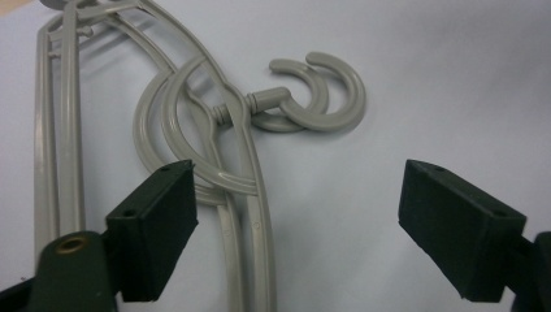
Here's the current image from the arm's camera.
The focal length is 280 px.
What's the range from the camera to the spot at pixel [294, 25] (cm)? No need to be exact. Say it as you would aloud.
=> Twenty-five centimetres.
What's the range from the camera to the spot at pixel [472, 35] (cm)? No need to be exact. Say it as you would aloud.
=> Twenty-three centimetres.
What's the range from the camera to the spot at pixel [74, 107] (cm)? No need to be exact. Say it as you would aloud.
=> Nineteen centimetres.
